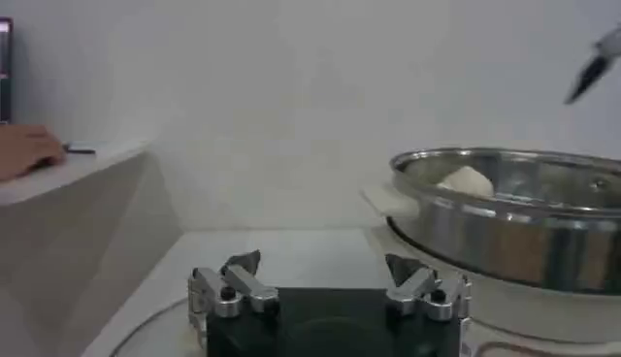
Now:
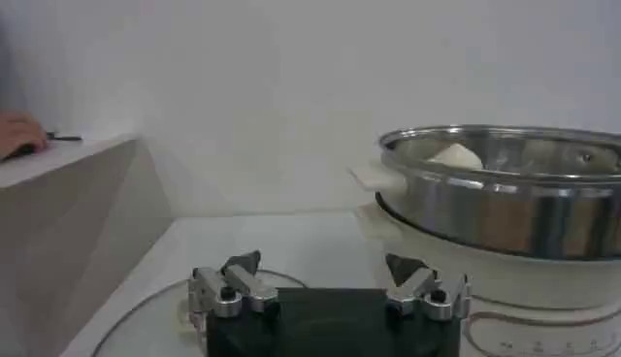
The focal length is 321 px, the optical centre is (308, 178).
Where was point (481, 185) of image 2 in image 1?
[494, 214]
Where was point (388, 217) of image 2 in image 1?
[400, 241]
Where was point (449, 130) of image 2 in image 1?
[461, 152]
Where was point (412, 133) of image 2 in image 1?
[424, 154]
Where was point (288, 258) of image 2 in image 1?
[296, 276]
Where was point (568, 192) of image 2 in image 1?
[582, 225]
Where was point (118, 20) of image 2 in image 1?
[137, 38]
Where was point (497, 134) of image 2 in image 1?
[510, 157]
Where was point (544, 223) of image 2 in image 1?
[559, 254]
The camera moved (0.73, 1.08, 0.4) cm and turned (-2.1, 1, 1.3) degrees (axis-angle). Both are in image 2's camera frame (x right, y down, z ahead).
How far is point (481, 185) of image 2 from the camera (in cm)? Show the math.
In image 1: (494, 214)
Lens distortion: small
Without the rotation = (494, 214) rotated by (2.1, -1, -1.3) degrees = (487, 198)
Shift in y = 198 − 185 = 13 px
Pixels from centre = 198 − 178 = 20 px
Depth = (focal length × move down − pixels from centre × move ahead) ÷ shift = (321 × 1.08 − 20 × 0.4) ÷ 13 = (346.68 − 8) ÷ 13 = 338.68 ÷ 13 = 26.1 cm
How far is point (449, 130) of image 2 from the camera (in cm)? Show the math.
In image 1: (461, 152)
Lens distortion: small
Without the rotation = (461, 152) rotated by (2.1, -1, -1.3) degrees = (454, 137)
Shift in y = 137 − 130 = 7 px, too small to triangulate
Depth by eye ≈ 49.2 cm
